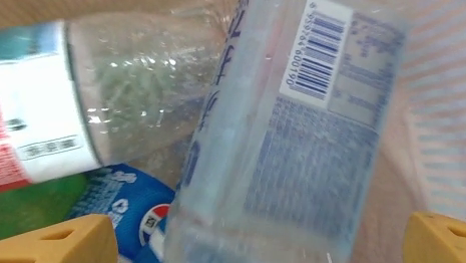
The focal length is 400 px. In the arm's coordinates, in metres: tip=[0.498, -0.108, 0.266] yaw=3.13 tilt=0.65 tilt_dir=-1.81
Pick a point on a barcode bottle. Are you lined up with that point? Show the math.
Barcode bottle: pixel (307, 141)
Spot straight below the gripper: (250, 223)
Error right in the picture ≈ 0.016 m
Error up in the picture ≈ 0.022 m
Picture right, in the arm's axes = (cos(yaw), sin(yaw)) = (cos(3.13), sin(3.13)) = (-1.000, 0.012)
Picture up, in the arm's axes = (-sin(yaw), cos(yaw)) = (-0.012, -1.000)
Move = error right × picture right + error up × picture up = 0.016 × (-1.000, 0.012) + 0.022 × (-0.012, -1.000) = (-0.016, -0.022) m
Target = tip + move = (0.498, -0.108) + (-0.016, -0.022) = (0.482, -0.130) m
Length of the move = √((-0.016)² + (-0.022)²) = 0.027 m
Lined up (within 0.02 m)? 0.027 ≥ 0.02, so no
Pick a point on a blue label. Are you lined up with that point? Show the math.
Blue label: pixel (131, 222)
Spot straight below the gripper: (250, 223)
Error right in the picture ≈ -0.046 m
Error up in the picture ≈ -0.014 m
Picture right, in the arm's axes = (cos(yaw), sin(yaw)) = (cos(3.13), sin(3.13)) = (-1.000, 0.012)
Picture up, in the arm's axes = (-sin(yaw), cos(yaw)) = (-0.012, -1.000)
Move = error right × picture right + error up × picture up = -0.046 × (-1.000, 0.012) + (-0.014) × (-0.012, -1.000) = (0.046, 0.013) m
Target = tip + move = (0.498, -0.108) + (0.046, 0.013) = (0.544, -0.095) m
Length of the move = √(0.046² + 0.013²) = 0.048 m
Lined up (within 0.02 m)? 0.048 ≥ 0.02, so no
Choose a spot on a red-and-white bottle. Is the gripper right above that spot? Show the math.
Red-and-white bottle: pixel (27, 121)
Spot straight below the gripper: (250, 223)
Error right in the picture ≈ -0.071 m
Error up in the picture ≈ 0.030 m
Picture right, in the arm's axes = (cos(yaw), sin(yaw)) = (cos(3.13), sin(3.13)) = (-1.000, 0.012)
Picture up, in the arm's axes = (-sin(yaw), cos(yaw)) = (-0.012, -1.000)
Move = error right × picture right + error up × picture up = -0.071 × (-1.000, 0.012) + 0.030 × (-0.012, -1.000) = (0.071, -0.031) m
Target = tip + move = (0.498, -0.108) + (0.071, -0.031) = (0.569, -0.139) m
Length of the move = √(0.071² + (-0.031)²) = 0.077 m
Lined up (within 0.02 m)? 0.077 ≥ 0.02, so no
